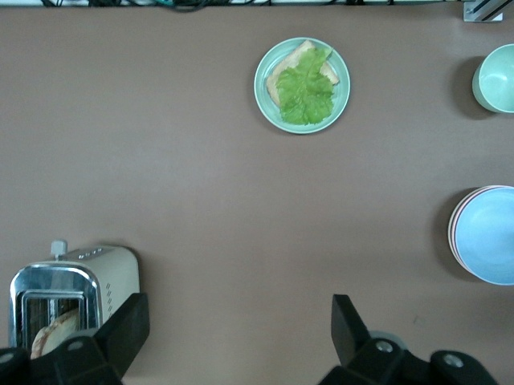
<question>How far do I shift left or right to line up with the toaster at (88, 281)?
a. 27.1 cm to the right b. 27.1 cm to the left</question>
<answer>b. 27.1 cm to the left</answer>
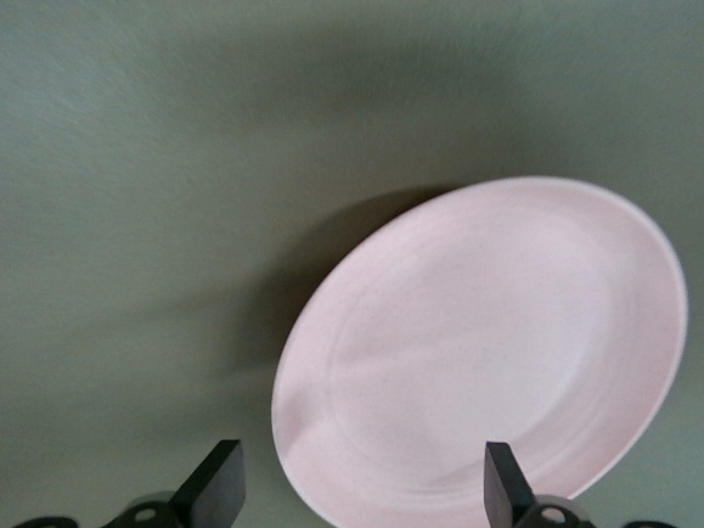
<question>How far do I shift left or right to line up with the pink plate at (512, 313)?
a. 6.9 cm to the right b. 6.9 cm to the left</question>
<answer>a. 6.9 cm to the right</answer>
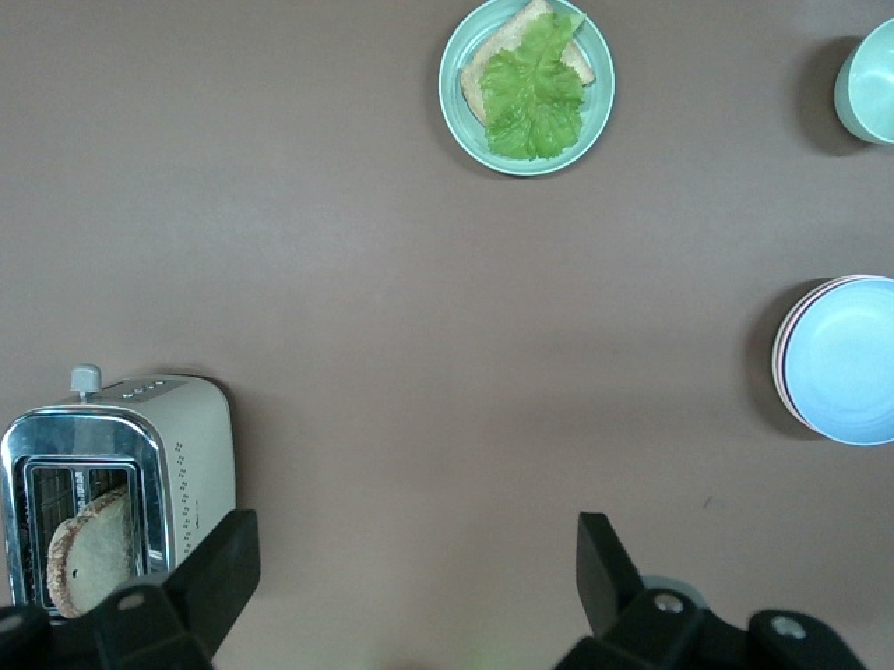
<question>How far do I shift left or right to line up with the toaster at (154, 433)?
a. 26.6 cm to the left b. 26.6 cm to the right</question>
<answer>a. 26.6 cm to the left</answer>
